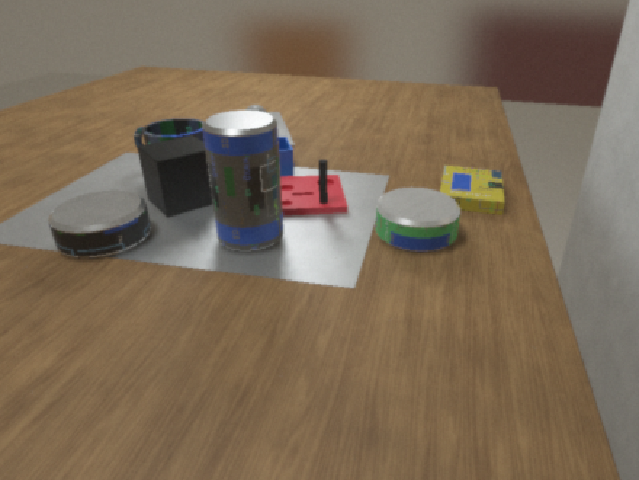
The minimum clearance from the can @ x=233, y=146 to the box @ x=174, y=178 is 2.3 in.
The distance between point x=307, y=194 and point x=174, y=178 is 5.8 in.
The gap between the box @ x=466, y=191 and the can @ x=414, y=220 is 1.0 in.
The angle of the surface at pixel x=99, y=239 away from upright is 0°.
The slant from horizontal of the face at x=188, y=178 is 90°.
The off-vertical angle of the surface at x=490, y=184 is 90°.
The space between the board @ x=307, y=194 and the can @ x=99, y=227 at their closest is 4.5 in.
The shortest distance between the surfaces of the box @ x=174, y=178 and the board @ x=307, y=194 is 2.0 in.
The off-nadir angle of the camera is 59°.
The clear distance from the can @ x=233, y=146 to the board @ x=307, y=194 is 0.4 in.
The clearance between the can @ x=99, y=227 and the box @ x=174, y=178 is 0.8 in.
